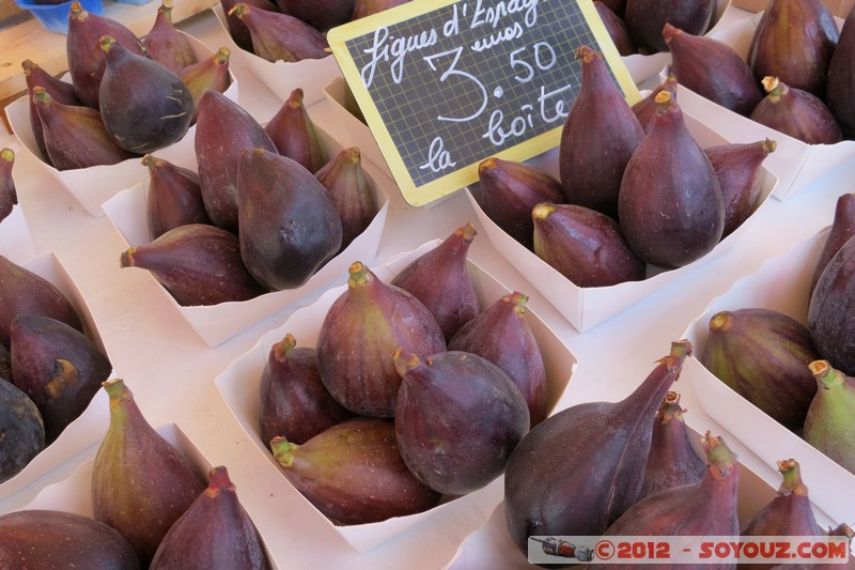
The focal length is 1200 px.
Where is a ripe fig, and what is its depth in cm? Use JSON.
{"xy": [588, 447], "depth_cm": 41.8}
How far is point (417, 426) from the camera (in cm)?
44.1
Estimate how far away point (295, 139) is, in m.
0.593
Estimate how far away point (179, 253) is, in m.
0.535
